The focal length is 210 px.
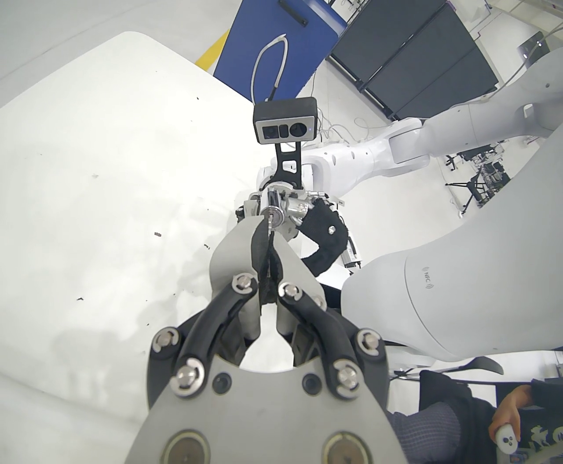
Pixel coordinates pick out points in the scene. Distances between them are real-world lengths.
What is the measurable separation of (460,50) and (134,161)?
4.561 m

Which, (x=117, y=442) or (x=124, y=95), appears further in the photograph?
(x=124, y=95)

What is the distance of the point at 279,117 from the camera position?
210 mm

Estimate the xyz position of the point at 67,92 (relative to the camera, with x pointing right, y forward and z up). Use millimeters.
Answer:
(-369, 349, 262)

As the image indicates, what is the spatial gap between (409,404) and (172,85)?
2202mm

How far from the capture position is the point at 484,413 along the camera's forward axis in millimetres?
595

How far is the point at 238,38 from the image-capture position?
0.889 metres

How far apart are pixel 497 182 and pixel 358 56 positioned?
12.576ft

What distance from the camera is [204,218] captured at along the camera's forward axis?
0.396m

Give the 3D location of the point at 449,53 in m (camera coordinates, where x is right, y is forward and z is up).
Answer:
(2.636, 2.759, 2.665)

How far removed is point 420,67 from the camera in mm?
3009

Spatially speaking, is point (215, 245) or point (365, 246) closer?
point (215, 245)

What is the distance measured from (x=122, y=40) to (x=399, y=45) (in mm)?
4031

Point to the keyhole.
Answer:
(273, 213)

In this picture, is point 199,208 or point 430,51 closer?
point 199,208

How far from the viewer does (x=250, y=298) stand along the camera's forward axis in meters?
0.088

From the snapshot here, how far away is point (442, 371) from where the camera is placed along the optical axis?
0.902 meters

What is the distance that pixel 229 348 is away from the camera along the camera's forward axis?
7.9cm
